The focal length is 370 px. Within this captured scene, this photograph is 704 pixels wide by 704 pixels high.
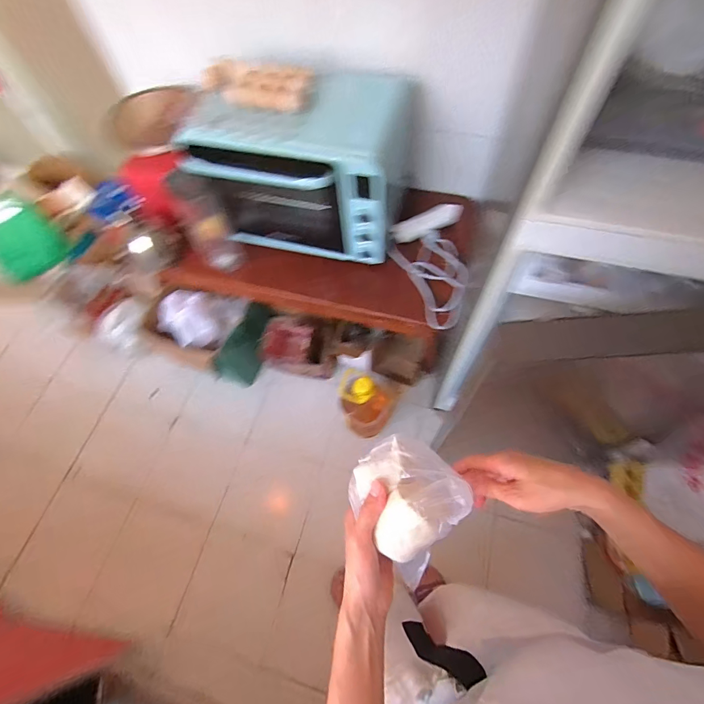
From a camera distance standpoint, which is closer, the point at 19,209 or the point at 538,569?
the point at 538,569

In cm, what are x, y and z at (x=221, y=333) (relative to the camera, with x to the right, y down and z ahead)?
(-43.9, -6.2, 125.7)

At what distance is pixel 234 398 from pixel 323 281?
1.934 ft

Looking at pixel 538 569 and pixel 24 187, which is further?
pixel 24 187

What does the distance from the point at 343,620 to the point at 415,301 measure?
0.94 metres

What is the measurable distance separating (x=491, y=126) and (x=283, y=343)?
36.29 inches

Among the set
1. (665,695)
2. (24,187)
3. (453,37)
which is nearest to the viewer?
(665,695)

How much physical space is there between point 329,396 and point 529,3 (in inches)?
45.94

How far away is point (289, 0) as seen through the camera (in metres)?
1.07

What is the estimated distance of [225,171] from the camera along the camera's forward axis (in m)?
0.91

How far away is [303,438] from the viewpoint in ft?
4.44

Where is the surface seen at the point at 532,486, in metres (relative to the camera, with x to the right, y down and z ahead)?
(0.170, 0.127, 0.350)

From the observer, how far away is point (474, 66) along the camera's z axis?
0.95 meters

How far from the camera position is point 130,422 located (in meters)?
1.44

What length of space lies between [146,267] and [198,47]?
70.5 centimetres

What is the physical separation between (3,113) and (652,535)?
2480mm

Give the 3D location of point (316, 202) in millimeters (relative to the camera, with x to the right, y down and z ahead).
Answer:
(-96, -404, 1012)

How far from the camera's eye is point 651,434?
0.97 m

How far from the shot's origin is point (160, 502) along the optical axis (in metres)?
1.31

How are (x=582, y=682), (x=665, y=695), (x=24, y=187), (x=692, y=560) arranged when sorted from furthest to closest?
(x=24, y=187) → (x=692, y=560) → (x=582, y=682) → (x=665, y=695)

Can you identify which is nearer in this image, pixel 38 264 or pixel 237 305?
pixel 237 305

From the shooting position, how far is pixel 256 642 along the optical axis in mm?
1126

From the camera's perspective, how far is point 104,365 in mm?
1554
